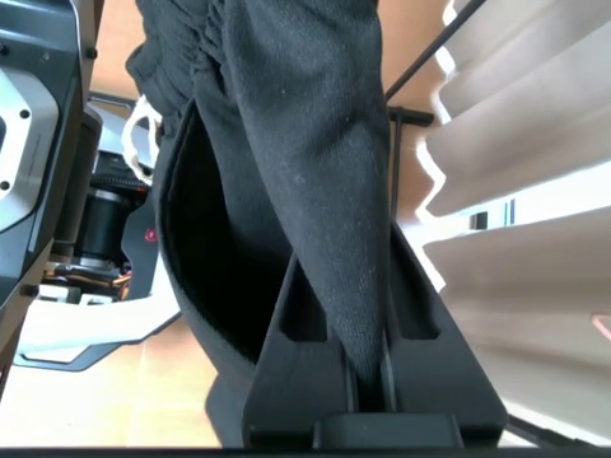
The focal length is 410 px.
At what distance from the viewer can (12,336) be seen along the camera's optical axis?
1.118 feet

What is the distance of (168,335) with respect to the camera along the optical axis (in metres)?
1.118

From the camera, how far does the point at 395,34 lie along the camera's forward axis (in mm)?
1372

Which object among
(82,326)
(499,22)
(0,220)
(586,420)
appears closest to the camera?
(0,220)

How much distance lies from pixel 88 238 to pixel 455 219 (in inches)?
39.93

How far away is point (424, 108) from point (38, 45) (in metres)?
1.207

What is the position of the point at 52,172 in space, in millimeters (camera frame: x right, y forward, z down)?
(-216, 351, -49)

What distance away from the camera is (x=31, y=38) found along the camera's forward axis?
0.350 m

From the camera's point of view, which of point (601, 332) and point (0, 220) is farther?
point (601, 332)

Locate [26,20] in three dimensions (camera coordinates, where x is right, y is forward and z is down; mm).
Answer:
(-236, 345, -176)

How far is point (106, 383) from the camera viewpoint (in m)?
1.081

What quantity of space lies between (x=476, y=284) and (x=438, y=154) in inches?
17.86

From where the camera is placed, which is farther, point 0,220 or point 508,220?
point 508,220

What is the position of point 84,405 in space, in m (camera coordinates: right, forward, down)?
(-0.578, 1.068, 0.461)

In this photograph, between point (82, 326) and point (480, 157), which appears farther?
point (480, 157)

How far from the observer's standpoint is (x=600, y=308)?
669 millimetres

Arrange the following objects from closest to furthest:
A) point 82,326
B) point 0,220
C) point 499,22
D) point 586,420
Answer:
1. point 0,220
2. point 586,420
3. point 82,326
4. point 499,22

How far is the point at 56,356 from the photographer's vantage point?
2.831 feet

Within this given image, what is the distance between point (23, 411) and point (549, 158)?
55.08 inches

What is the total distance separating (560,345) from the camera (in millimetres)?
765

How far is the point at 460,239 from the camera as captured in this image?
42.41 inches

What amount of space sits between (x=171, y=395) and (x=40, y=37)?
3.213 ft

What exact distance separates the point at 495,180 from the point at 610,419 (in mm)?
594
